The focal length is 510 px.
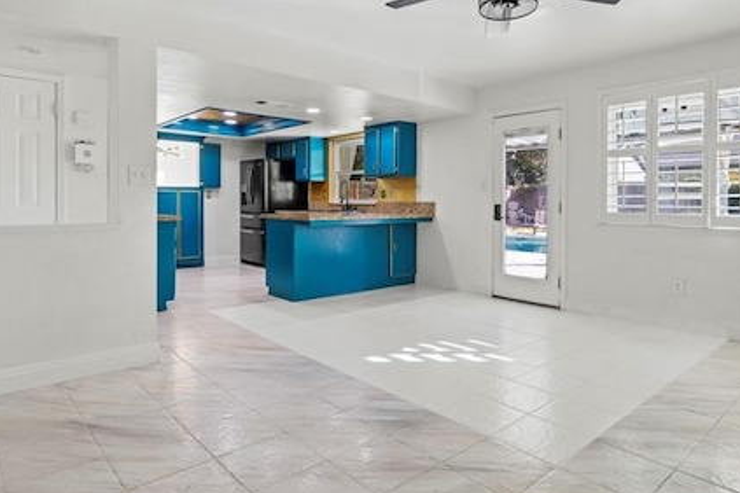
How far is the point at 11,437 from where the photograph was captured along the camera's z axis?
2.63 m

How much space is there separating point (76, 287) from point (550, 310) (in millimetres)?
4180

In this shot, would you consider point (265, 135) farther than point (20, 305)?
Yes

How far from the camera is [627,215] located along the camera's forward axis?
471 centimetres

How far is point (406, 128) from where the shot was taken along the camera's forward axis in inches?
267

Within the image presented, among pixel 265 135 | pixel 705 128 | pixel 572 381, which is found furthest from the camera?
pixel 265 135

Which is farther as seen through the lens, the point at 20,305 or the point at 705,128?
the point at 705,128

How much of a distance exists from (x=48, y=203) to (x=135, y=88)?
6.95 ft

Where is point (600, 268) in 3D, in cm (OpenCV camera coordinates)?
(228, 21, 494)

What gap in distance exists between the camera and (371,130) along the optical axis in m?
7.12

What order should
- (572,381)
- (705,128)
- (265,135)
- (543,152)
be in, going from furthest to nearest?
(265,135) → (543,152) → (705,128) → (572,381)

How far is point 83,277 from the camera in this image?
11.2ft

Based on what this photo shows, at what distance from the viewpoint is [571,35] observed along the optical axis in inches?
156

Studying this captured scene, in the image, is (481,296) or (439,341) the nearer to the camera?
(439,341)

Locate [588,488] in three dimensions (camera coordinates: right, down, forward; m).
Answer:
(0.87, 0.95, 2.07)

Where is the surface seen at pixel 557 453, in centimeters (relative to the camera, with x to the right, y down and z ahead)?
(85, 92, 235)

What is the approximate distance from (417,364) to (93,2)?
316 cm

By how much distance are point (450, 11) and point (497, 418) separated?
2724mm

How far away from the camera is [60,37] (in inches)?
131

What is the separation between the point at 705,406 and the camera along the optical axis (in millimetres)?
2822

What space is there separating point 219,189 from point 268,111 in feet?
11.4

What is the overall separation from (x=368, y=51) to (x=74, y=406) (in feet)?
11.3

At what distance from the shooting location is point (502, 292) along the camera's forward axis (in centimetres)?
589
